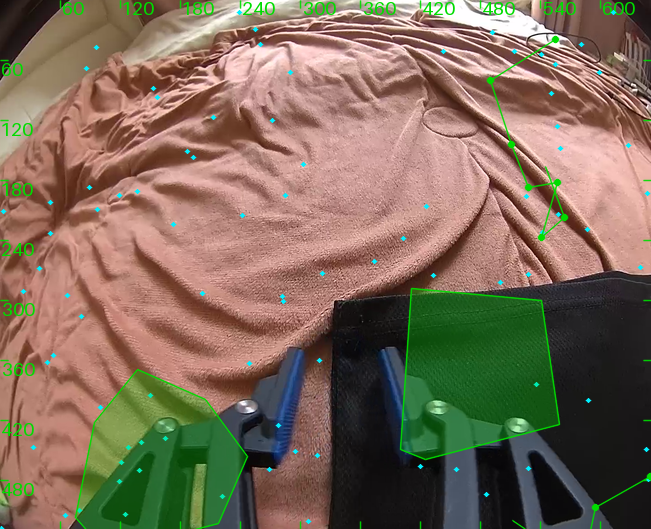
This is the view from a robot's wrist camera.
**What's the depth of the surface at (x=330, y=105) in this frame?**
9.3 inches.

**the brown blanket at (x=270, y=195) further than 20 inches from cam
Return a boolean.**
False

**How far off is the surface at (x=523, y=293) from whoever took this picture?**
4.4 inches.

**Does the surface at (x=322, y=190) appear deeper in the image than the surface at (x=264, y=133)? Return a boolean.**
False

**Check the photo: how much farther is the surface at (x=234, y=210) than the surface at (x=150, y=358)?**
2.2 inches.

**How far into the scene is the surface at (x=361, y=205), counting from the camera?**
6.6 inches.

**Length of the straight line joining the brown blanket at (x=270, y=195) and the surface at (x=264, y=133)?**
3.4 inches.

